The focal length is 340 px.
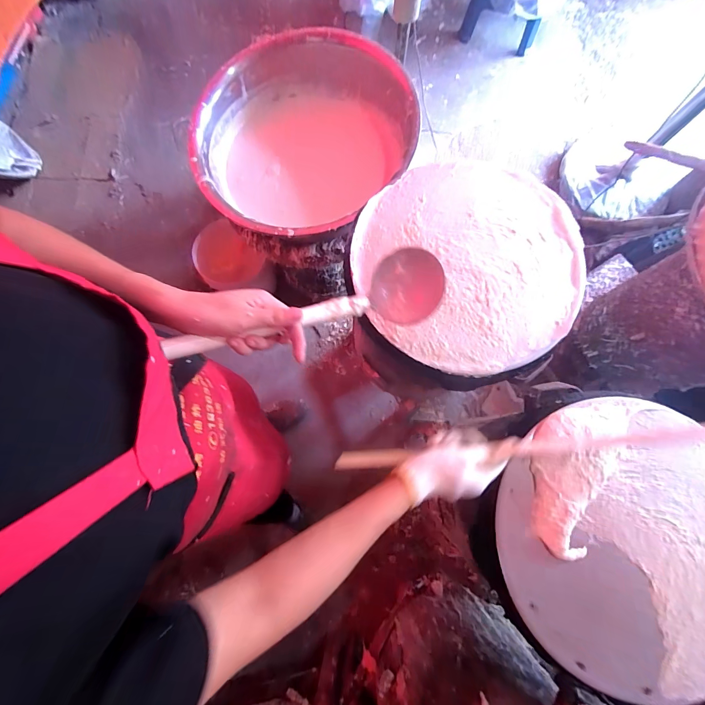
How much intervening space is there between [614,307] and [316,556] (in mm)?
851

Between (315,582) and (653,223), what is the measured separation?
1.59 metres

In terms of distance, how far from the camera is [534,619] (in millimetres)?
446

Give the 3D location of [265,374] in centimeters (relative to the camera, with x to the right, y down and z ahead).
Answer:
(-34.2, 8.7, 133.5)

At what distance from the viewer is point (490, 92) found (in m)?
1.71

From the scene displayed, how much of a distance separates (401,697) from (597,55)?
106.25 inches

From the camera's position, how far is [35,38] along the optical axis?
1.72 m

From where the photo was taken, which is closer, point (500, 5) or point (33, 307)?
point (33, 307)

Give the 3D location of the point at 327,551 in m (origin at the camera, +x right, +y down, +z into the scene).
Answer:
(-0.027, 0.213, 0.364)

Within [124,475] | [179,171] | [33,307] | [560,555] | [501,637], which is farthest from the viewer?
[179,171]

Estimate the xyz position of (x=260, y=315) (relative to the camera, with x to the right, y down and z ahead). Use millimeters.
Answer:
(-93, -37, 345)

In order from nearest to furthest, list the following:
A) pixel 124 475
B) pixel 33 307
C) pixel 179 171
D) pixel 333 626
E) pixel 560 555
pixel 124 475 < pixel 33 307 < pixel 560 555 < pixel 333 626 < pixel 179 171

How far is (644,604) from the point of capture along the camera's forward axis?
1.440 feet

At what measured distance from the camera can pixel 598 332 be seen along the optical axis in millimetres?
845

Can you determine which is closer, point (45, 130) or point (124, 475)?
point (124, 475)

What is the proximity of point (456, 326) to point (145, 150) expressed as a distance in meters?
1.76

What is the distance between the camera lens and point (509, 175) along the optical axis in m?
0.61

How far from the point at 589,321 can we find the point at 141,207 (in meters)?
1.79

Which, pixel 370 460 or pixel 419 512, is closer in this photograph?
pixel 370 460

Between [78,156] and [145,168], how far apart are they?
32.6cm

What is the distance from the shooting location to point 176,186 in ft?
4.95

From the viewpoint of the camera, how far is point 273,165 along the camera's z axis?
0.89m

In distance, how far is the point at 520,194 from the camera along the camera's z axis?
1.943 ft
